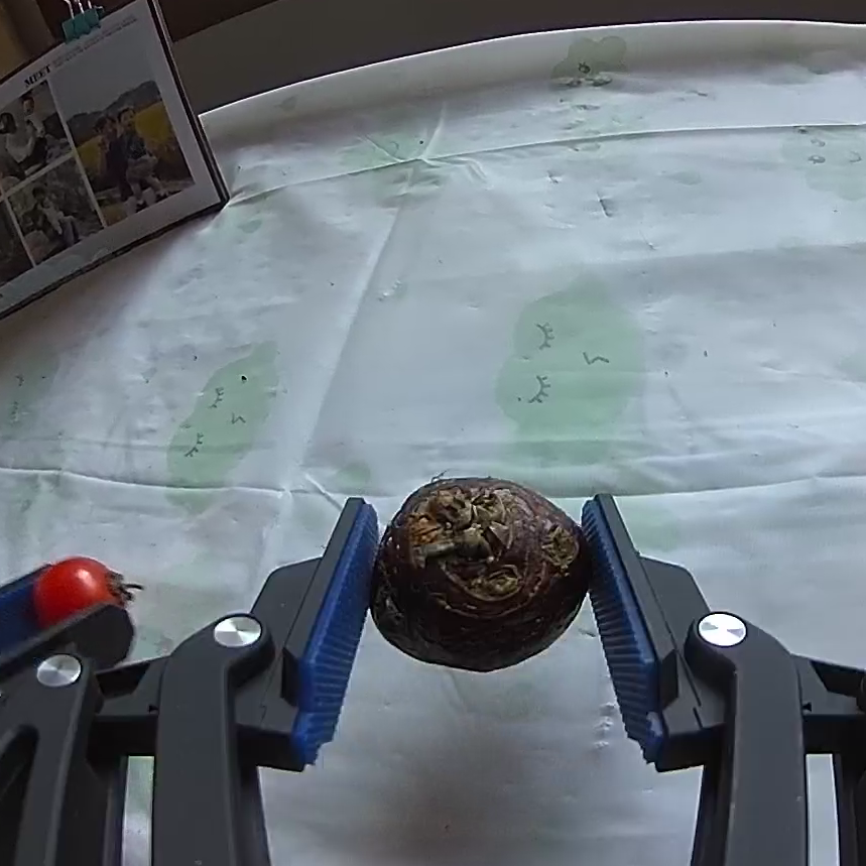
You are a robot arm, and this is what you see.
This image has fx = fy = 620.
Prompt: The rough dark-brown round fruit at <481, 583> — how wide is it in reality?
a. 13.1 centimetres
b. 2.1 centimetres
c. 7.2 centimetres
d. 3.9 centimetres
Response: d

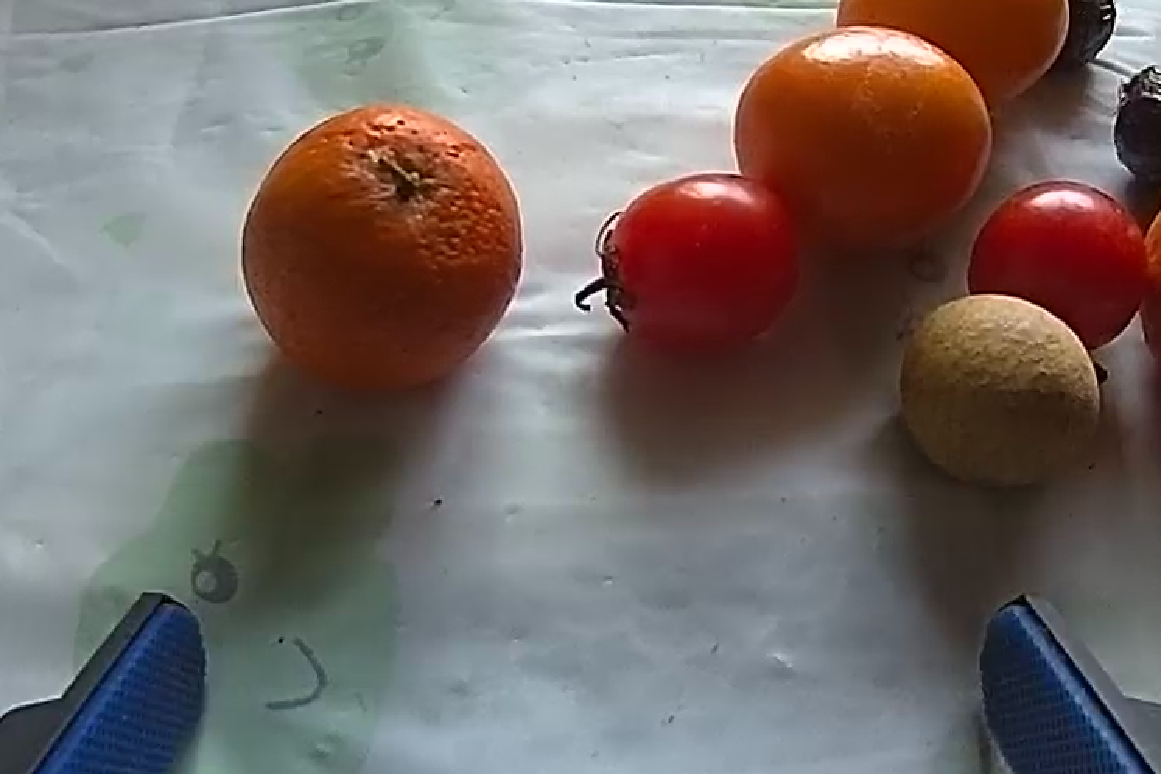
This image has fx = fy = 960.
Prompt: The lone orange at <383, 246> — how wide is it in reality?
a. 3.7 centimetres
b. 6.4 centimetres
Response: a

